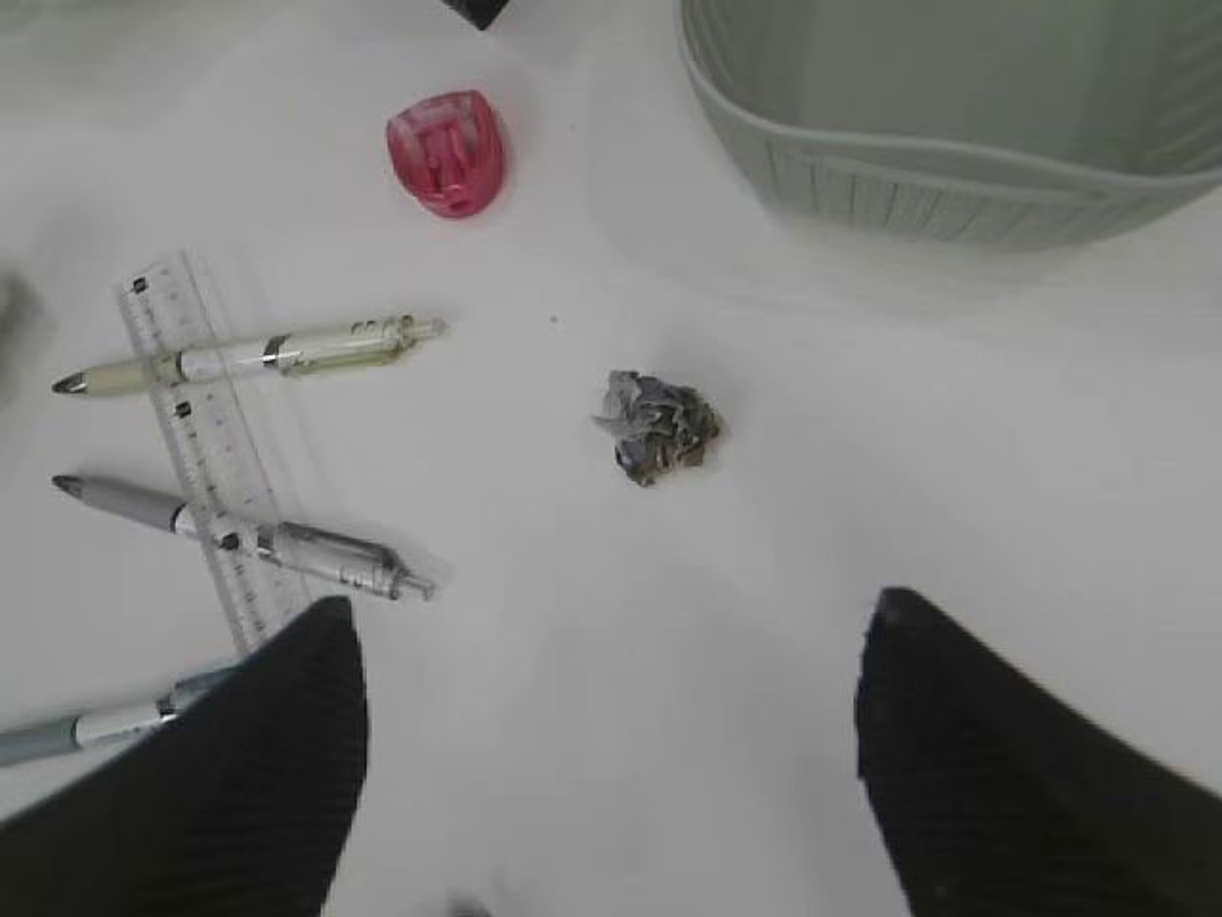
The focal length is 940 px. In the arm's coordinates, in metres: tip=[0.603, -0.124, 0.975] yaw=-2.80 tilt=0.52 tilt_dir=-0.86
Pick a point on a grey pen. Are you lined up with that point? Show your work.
Grey pen: at (100, 726)
Spot straight below the gripper: (711, 530)
Offset right in the picture: about -0.211 m
Offset up in the picture: about -0.066 m
Picture right, in the arm's axes = (cos(yaw), sin(yaw)) = (cos(-2.80), sin(-2.80)) = (-0.942, -0.335)
Picture up, in the arm's axes = (-sin(yaw), cos(yaw)) = (0.335, -0.942)
Move = offset right * picture right + offset up * picture up = -0.211 * (-0.942, -0.335) + (-0.066) * (0.335, -0.942) = (0.177, 0.133) m
Target = tip + move = (0.603, -0.124) + (0.177, 0.133) = (0.780, 0.009) m
Distance to move = sqrt(0.177^2 + 0.133^2) = 0.221 m
Lined up (within 0.02 m)? 0.221 >= 0.02, so no
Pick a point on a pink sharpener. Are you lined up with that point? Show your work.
Pink sharpener: at (447, 151)
Spot straight below the gripper: (711, 530)
Offset right in the picture: about -0.089 m
Offset up in the picture: about 0.130 m
Picture right, in the arm's axes = (cos(yaw), sin(yaw)) = (cos(-2.80), sin(-2.80)) = (-0.942, -0.335)
Picture up, in the arm's axes = (-sin(yaw), cos(yaw)) = (0.335, -0.942)
Move = offset right * picture right + offset up * picture up = -0.089 * (-0.942, -0.335) + 0.130 * (0.335, -0.942) = (0.127, -0.093) m
Target = tip + move = (0.603, -0.124) + (0.127, -0.093) = (0.730, -0.217) m
Distance to move = sqrt(0.127^2 + (-0.093)^2) = 0.157 m
Lined up (within 0.02 m)? 0.157 >= 0.02, so no
